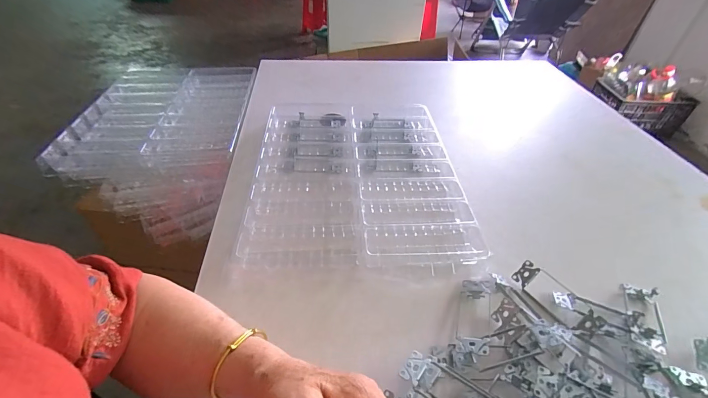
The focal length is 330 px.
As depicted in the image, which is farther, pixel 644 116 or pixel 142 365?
pixel 644 116

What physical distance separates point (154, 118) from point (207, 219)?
0.815ft

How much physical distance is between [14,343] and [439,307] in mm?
375

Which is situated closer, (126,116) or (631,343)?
(631,343)

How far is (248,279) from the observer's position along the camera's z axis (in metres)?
0.44

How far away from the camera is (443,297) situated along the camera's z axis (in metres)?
0.42

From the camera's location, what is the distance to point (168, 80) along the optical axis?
887 millimetres

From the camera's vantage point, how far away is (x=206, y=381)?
0.988 ft

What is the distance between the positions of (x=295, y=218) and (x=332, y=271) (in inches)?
4.36

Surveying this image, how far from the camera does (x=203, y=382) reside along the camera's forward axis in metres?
0.30

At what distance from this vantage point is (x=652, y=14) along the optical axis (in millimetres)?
1991

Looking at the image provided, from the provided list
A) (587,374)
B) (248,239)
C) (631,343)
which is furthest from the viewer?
(248,239)

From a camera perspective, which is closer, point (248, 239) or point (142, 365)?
point (142, 365)

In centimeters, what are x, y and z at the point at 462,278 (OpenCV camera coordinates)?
(14.5, 10.6, 44.1)

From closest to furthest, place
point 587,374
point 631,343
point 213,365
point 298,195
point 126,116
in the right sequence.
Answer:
point 213,365 → point 587,374 → point 631,343 → point 298,195 → point 126,116

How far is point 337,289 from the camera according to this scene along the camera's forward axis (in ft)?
1.40

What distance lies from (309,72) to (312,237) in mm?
621

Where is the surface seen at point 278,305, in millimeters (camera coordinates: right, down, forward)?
(-92, 131, 411)

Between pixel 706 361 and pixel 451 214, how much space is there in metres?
0.33

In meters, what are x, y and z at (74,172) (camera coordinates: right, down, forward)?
(-0.525, -0.050, 0.640)

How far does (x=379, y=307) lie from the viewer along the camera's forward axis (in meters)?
0.41

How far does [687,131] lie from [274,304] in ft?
8.10

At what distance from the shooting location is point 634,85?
185.3 centimetres
